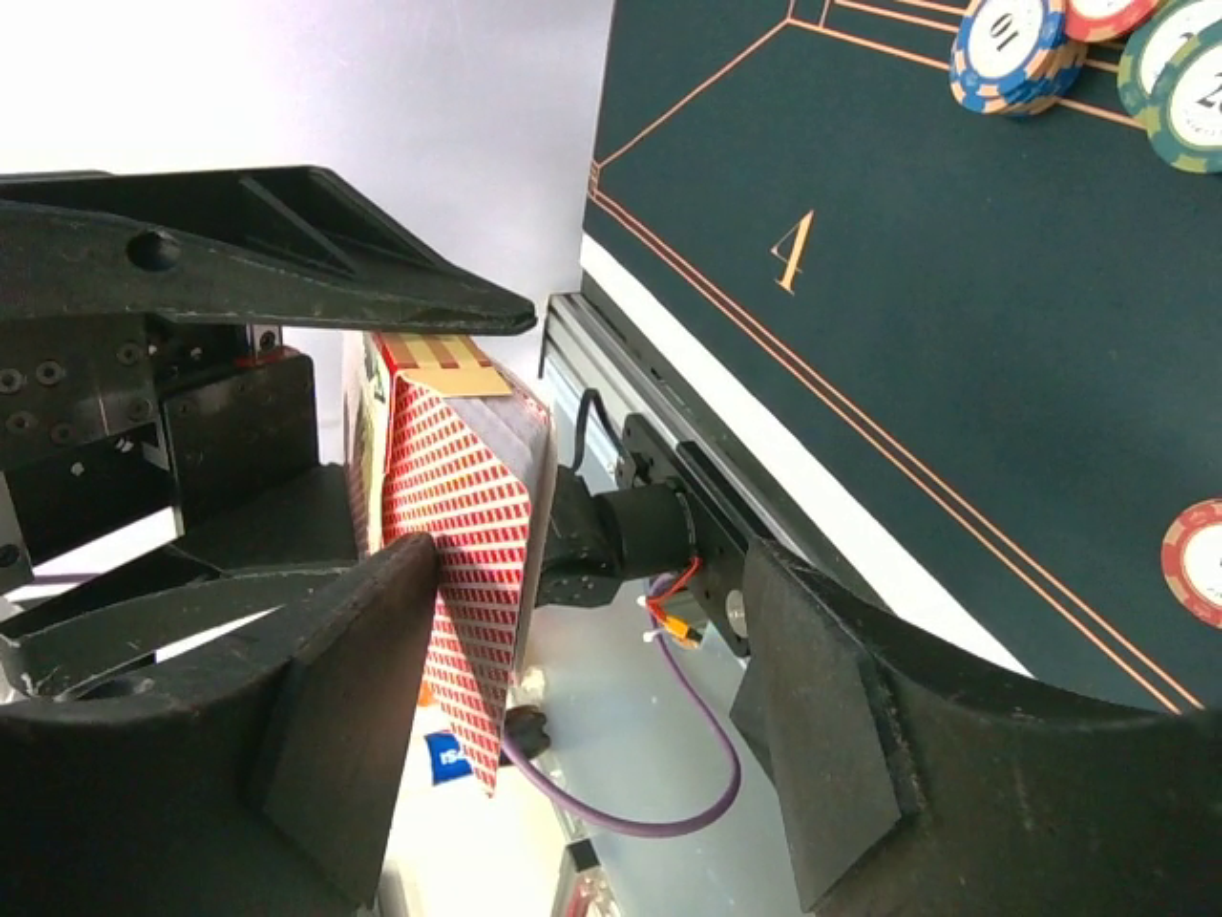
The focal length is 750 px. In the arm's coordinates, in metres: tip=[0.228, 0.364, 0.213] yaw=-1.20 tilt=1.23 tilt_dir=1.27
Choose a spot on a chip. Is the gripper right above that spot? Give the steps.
Chip: pixel (1180, 119)
Where the gripper would land: (592, 550)
Offset right in the picture ≈ -0.012 m (measured in the arm's xy plane; from this camera angle, the point appears right of the landing spot)
Offset up in the picture ≈ 0.097 m
Picture right, in the arm's axes = (cos(yaw), sin(yaw)) = (cos(-1.20), sin(-1.20)) = (0.362, -0.932)
Picture up, in the arm's axes = (-sin(yaw), cos(yaw)) = (0.932, 0.362)
Move = offset right × picture right + offset up × picture up = -0.012 × (0.362, -0.932) + 0.097 × (0.932, 0.362) = (0.086, 0.046) m
New position = tip + move = (0.228, 0.364) + (0.086, 0.046) = (0.314, 0.410) m
Length of the move = √(0.086² + 0.046²) = 0.098 m
Lined up (within 0.02 m)? 0.098 ≥ 0.02, so no
